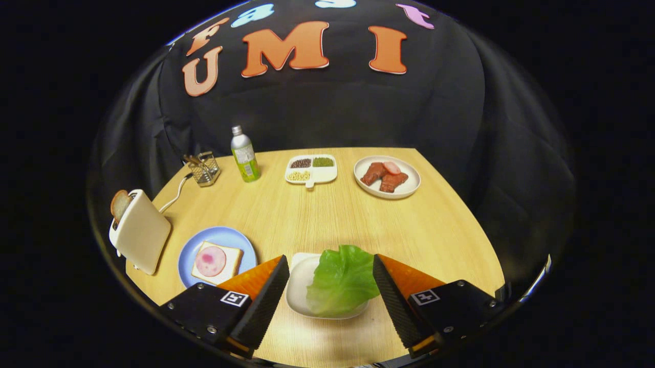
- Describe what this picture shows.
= A fisheye view shows a gripper with orange and black fingers at a leafy green piece over a white dish, on a table set with food and a toaster in front of a dark cloth backdrop with colorful letters.
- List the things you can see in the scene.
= There is a toaster with bread, a bottle, a blue plate with a topped bread slice, a divided dish of small foods, a plate of meat-like pieces, a leafy green piece, a white dish, a metal rack, and letters on a dark cloth.
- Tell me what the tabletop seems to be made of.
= The tabletop appears to be made of light-colored wood or a wood-look material.
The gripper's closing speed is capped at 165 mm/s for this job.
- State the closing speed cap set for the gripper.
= The gripper's closing speed is capped at 165 mm/s.
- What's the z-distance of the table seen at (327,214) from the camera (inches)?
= 14.7
